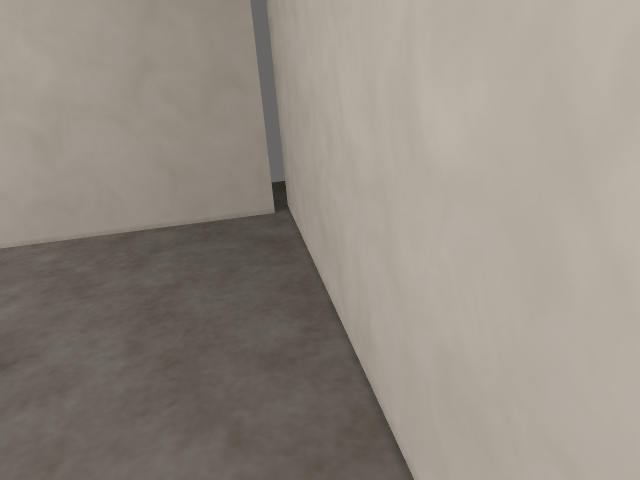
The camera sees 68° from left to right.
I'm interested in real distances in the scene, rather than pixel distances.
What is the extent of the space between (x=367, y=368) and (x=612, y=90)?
1.72 metres

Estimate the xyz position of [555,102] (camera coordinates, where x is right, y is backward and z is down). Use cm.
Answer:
(32.5, -65.3, -19.0)

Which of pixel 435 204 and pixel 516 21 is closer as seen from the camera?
pixel 516 21

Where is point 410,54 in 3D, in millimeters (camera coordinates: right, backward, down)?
(217, -1131, -444)

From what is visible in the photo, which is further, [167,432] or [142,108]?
[142,108]

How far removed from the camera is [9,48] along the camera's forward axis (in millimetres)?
3692

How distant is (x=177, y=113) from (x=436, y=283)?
3501 mm

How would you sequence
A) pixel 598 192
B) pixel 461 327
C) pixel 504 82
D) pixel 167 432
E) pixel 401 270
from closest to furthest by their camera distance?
pixel 598 192
pixel 504 82
pixel 461 327
pixel 401 270
pixel 167 432

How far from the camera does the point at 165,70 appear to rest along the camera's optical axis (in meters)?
3.95

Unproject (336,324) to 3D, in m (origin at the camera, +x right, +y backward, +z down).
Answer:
(0.090, -2.579, 0.461)

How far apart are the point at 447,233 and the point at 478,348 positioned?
257mm

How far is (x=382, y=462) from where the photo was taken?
1.69 m

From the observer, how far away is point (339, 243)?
2342mm

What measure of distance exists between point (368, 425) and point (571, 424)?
1244mm

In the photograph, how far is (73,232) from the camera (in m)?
4.26

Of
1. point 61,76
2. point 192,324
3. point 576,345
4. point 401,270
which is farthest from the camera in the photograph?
point 61,76

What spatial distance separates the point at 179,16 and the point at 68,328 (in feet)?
8.49

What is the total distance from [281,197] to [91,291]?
231.2 centimetres

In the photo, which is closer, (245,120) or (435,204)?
(435,204)

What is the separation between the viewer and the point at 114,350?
2506 mm

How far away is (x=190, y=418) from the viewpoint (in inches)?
77.77

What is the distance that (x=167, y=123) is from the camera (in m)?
4.10

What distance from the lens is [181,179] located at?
4.28 metres
